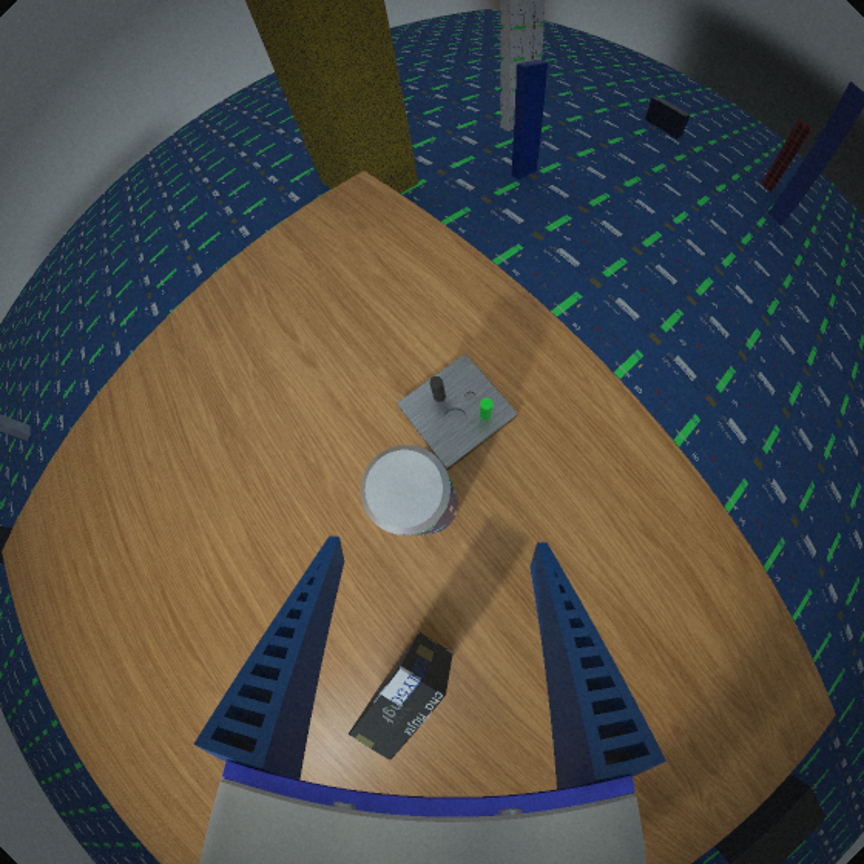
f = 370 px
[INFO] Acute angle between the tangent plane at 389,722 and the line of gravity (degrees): 90°
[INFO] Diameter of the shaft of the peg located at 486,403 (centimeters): 1.1 centimetres
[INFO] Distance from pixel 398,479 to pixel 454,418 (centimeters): 14.7 centimetres
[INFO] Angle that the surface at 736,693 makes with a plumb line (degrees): 90°
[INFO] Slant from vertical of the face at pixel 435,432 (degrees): 89°
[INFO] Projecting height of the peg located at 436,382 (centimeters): 3.4 centimetres
